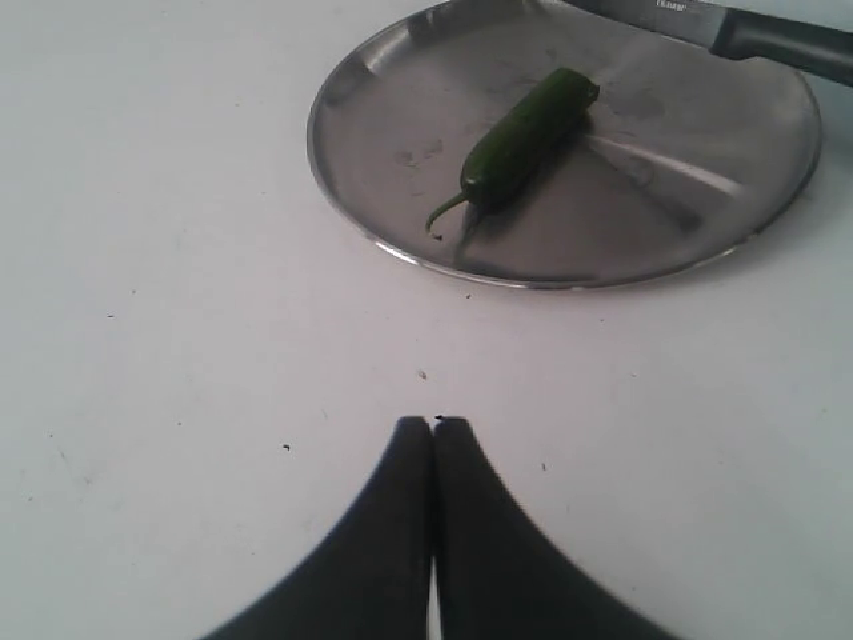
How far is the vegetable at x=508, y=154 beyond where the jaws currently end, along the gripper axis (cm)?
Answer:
22.3 cm more.
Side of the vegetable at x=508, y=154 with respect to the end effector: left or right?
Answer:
Confirmed: right.
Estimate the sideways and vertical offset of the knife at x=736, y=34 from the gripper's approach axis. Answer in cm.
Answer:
Shift 14.9 cm right and 7.5 cm up.
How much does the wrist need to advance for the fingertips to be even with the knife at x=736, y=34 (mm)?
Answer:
242 mm forward.
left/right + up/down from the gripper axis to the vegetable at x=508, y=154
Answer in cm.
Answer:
You'd move 3.9 cm right and 2.2 cm up.
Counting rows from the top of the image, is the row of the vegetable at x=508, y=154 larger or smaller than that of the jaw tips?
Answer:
The row number is smaller for the vegetable at x=508, y=154.
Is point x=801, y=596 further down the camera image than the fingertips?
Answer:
Yes.
